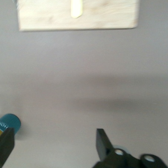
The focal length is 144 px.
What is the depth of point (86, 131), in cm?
48.6
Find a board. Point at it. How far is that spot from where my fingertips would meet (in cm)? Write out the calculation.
Where the fingertips would meet: pixel (57, 131), depth: about 16.4 cm
Board: pixel (105, 12), depth: about 38.7 cm
Forward = object depth - fingertip depth = 38.7 - 16.4 = 22.3 cm
Right of the fingertips: about 11.9 cm
Down from the fingertips: about -24.3 cm
Total distance = sqrt(forward^2 + right^2 + down^2) = sqrt(22.3^2 + 11.9^2 + (-24.3)^2) = 35.1 cm
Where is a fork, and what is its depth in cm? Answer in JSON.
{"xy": [77, 5], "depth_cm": 38.9}
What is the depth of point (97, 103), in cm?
46.0
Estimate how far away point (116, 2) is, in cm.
37.8
